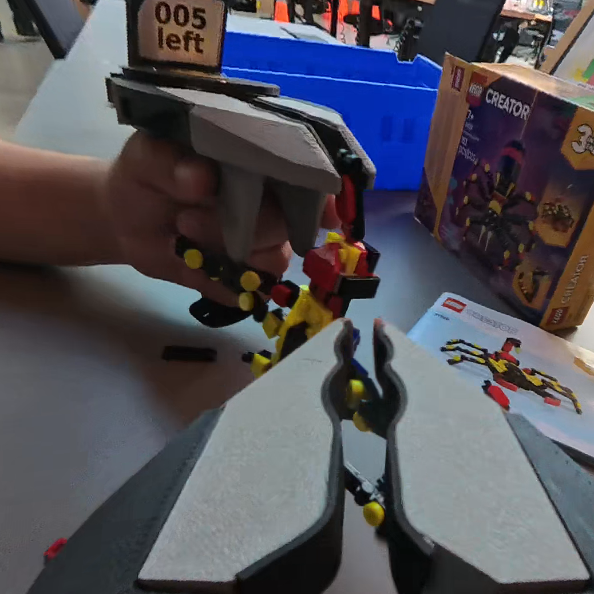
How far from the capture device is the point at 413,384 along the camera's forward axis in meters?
0.099

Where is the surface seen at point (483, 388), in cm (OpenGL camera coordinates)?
(11.2, -5.5, -25.0)

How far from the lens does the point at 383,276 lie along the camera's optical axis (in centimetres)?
36.7

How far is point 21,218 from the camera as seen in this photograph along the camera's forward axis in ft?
1.014

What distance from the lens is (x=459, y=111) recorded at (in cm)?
38.0

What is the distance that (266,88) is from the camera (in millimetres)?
242

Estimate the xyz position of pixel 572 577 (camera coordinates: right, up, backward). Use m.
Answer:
(0.039, -0.039, -0.054)

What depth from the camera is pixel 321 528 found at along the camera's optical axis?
6.6cm

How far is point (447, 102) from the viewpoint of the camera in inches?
15.60

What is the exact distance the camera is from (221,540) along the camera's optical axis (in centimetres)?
6.7

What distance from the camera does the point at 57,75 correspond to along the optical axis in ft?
2.614

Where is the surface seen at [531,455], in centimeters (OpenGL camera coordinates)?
(4.4, -2.9, -7.6)
